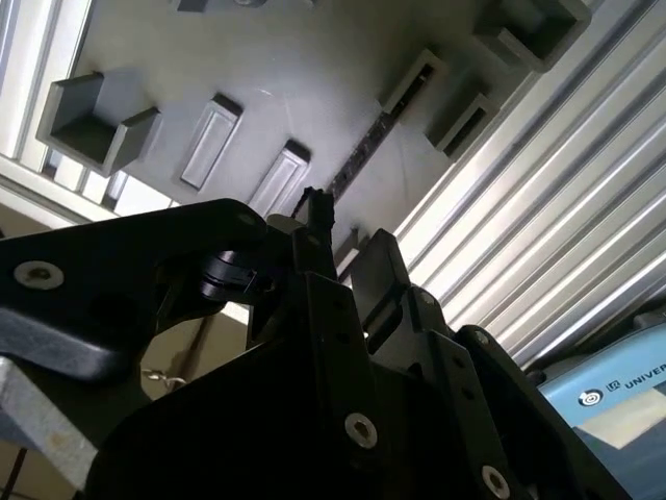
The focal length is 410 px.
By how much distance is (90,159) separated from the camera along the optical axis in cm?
21.5

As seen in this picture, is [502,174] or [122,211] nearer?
[502,174]

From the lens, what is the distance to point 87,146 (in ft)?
0.721

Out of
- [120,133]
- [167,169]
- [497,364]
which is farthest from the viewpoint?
[167,169]

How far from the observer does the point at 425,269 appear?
29.3 centimetres

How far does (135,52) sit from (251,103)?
0.217 feet

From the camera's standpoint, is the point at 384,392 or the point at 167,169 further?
the point at 167,169

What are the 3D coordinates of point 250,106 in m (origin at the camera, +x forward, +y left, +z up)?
(0.233, 0.046, 0.081)

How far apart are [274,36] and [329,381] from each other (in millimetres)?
201

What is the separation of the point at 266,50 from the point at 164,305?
17.6cm

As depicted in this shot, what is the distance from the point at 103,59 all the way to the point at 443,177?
0.207 meters

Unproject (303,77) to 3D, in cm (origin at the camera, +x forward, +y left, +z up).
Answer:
(22.5, 1.6, 9.4)

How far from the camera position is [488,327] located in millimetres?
317

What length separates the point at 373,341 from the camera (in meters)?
0.122

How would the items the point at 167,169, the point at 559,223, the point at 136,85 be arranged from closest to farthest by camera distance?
1. the point at 136,85
2. the point at 167,169
3. the point at 559,223

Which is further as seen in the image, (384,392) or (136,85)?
(136,85)

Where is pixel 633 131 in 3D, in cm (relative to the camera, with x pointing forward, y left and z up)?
(24.2, -17.9, 7.0)

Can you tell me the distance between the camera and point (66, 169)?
0.263 meters

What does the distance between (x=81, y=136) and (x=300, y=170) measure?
0.121 metres

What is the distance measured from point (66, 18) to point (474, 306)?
0.314m

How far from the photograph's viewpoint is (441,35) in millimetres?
214

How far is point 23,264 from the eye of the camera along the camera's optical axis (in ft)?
0.215

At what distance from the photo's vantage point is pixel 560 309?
308mm
